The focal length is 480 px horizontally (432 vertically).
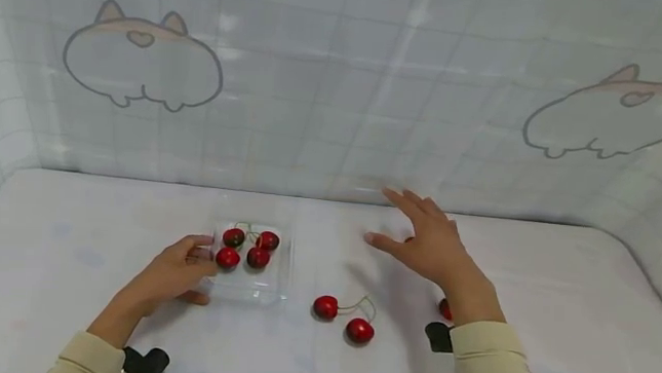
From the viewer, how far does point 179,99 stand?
2.040 feet

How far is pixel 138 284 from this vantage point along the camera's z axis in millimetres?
524

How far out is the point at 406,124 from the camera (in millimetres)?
669

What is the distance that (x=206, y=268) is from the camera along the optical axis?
591mm

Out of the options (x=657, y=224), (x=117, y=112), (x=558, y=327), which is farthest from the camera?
(x=657, y=224)

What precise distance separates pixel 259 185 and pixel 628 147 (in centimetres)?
51.6

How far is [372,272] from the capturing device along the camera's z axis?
28.08 inches

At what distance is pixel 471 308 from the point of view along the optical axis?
53.2 centimetres

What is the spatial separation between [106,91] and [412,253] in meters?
0.466

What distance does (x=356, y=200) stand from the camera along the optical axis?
2.650ft

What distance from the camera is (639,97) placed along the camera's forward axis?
0.653 meters

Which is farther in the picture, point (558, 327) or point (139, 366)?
point (558, 327)

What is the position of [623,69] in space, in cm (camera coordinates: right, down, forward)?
(33.0, -15.1, 61.1)

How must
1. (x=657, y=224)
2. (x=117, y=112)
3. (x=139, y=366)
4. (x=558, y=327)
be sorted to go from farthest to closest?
(x=657, y=224), (x=558, y=327), (x=117, y=112), (x=139, y=366)

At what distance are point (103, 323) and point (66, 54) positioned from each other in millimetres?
375

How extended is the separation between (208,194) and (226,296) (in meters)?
0.187

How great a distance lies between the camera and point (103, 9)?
0.509m

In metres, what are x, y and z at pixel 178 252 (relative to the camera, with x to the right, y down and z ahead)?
(-0.191, 0.093, 0.585)

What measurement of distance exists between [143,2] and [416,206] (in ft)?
1.442

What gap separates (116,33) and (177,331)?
418 millimetres

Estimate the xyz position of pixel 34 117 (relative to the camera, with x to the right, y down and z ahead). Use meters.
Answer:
(-0.448, -0.114, 0.653)

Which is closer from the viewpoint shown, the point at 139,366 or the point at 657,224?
the point at 139,366
